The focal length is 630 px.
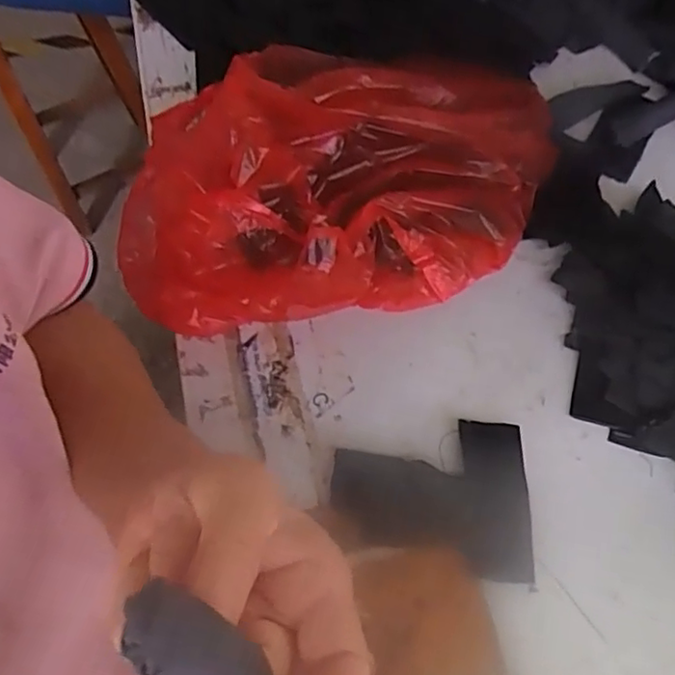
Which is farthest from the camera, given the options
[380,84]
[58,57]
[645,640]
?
[58,57]

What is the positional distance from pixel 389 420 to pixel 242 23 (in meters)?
0.419

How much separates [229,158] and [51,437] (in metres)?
0.257

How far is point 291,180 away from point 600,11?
1.525ft

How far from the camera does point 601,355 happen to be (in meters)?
0.495

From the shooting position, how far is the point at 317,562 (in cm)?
21.4

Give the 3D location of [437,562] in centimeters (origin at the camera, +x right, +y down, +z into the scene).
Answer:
(7.1, 15.9, 44.3)

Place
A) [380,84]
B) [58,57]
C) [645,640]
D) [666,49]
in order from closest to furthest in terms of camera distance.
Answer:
1. [645,640]
2. [380,84]
3. [666,49]
4. [58,57]

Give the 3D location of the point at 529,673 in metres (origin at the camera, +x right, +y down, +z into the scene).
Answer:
(0.129, 0.225, 0.416)

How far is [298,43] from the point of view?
1.950 feet

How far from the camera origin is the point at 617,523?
45.7 cm

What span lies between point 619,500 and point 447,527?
13.4 cm

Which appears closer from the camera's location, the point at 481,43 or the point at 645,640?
the point at 645,640

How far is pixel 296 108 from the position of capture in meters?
0.478

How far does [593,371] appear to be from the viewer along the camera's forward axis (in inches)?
19.53

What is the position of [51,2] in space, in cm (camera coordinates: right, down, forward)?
(-41.4, -48.8, 94.0)

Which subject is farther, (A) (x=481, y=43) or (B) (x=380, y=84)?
(A) (x=481, y=43)

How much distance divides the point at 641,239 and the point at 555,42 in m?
0.277

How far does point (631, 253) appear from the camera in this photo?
0.519 meters

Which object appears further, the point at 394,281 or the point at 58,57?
the point at 58,57

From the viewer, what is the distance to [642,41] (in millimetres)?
672

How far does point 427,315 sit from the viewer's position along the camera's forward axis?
0.535 meters

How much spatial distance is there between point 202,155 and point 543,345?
31.4 centimetres
